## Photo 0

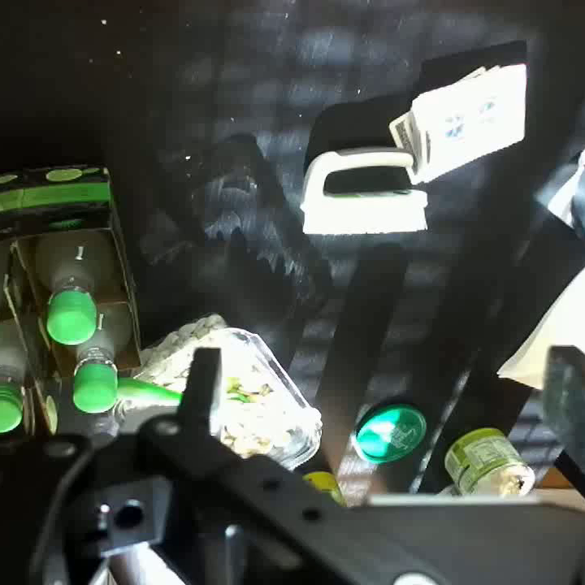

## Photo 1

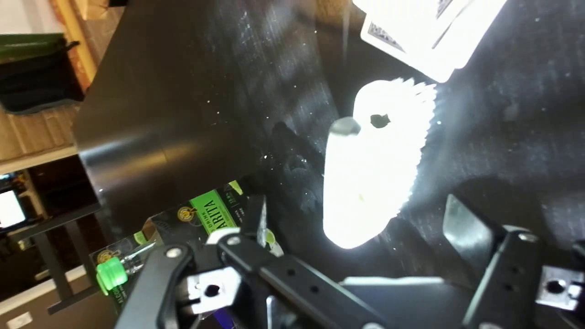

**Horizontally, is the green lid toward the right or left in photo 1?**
left

